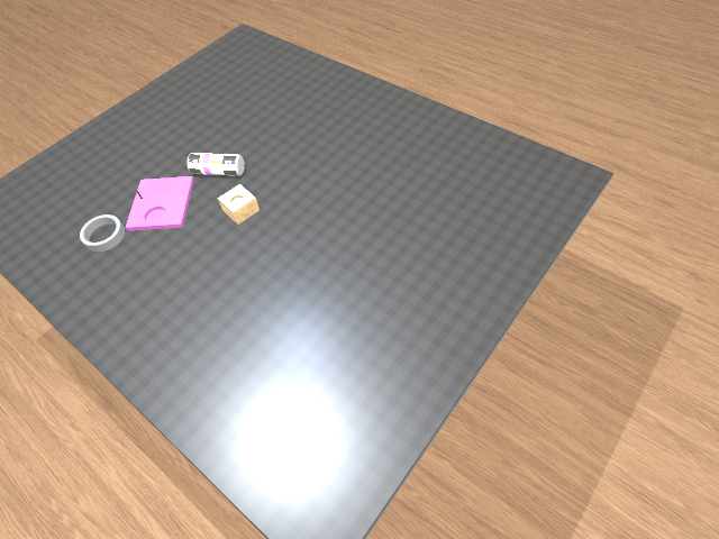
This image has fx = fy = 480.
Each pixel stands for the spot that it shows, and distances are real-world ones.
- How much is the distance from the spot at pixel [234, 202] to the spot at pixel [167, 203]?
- About 7 inches
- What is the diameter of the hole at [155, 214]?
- About 2 inches
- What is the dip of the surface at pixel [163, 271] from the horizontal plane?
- About 0 degrees
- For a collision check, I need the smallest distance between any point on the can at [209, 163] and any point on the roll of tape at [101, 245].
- About 8 inches
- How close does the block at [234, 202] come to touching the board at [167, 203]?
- About 4 inches
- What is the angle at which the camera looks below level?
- About 55 degrees
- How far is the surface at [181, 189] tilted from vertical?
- About 90 degrees
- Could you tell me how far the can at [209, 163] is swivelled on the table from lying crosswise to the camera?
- About 7 degrees
